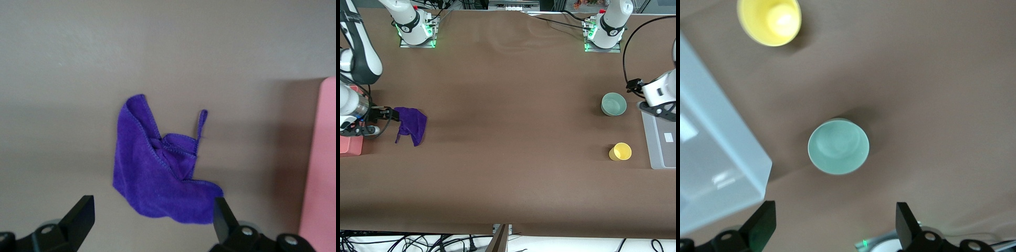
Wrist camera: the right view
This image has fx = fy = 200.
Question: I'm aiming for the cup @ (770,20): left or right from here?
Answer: left

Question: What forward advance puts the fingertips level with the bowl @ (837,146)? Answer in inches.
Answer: 11.2 inches

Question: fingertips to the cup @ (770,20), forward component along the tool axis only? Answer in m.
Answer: 0.188 meters

